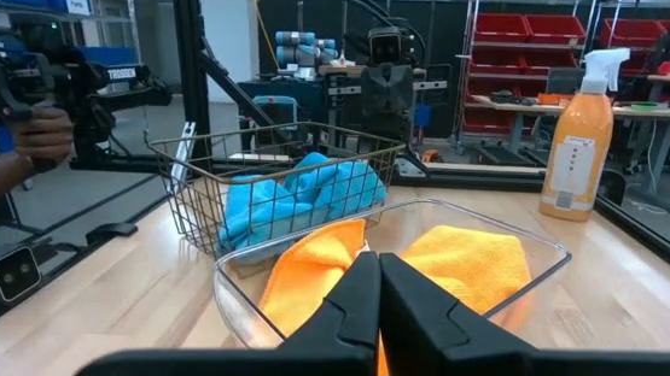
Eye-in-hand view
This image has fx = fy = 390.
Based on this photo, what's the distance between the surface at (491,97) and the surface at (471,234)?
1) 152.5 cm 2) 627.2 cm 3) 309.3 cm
3
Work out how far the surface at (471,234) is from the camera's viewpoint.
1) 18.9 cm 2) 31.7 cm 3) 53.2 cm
2
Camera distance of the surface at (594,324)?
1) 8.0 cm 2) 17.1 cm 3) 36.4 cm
3
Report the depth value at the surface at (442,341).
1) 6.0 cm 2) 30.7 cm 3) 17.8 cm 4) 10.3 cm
1
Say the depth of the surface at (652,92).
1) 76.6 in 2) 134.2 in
2
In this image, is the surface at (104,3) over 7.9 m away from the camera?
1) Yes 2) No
2
